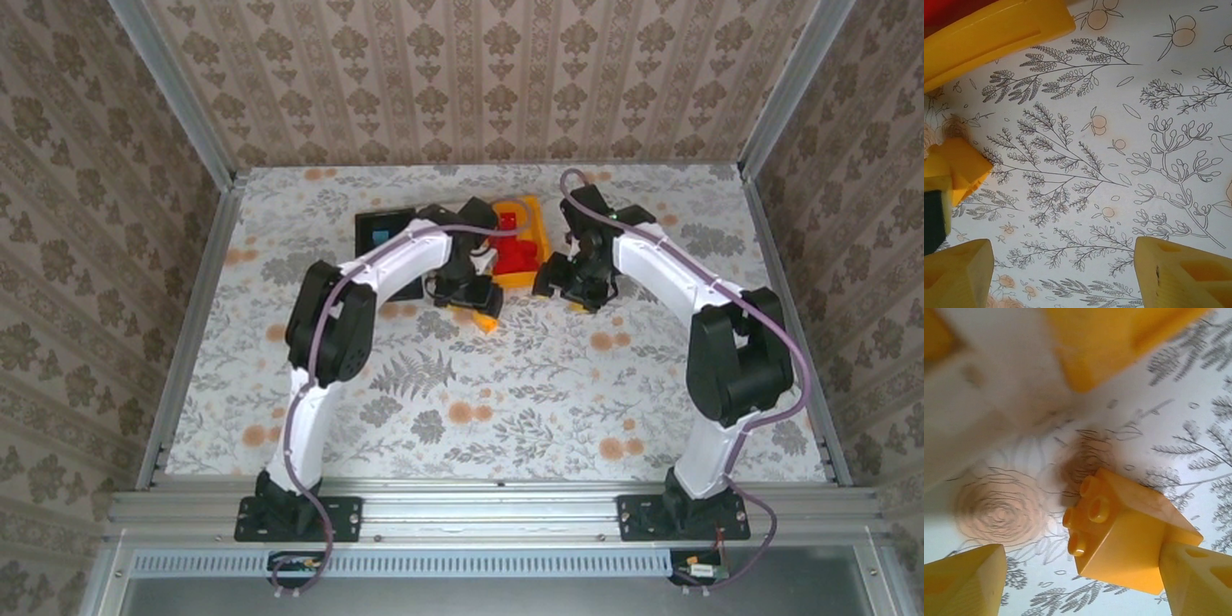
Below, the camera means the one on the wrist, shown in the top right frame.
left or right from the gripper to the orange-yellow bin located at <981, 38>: Left.
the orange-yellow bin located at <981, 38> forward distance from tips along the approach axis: 0.07 metres.
